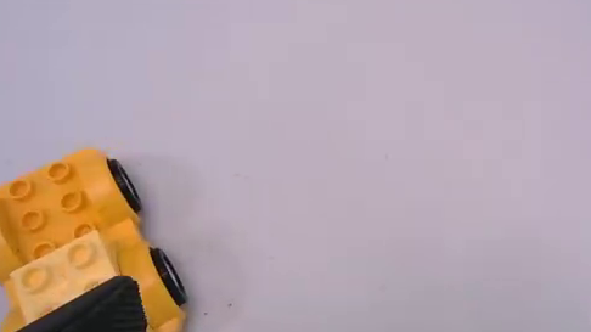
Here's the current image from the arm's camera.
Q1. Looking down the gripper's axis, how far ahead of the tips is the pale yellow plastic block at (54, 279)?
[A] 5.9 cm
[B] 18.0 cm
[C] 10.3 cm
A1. A

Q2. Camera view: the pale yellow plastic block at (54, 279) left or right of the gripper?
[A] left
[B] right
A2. A

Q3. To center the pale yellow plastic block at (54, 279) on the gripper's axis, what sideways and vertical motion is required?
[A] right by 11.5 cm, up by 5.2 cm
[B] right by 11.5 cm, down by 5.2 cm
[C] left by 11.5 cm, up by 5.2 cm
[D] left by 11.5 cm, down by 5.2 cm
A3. D

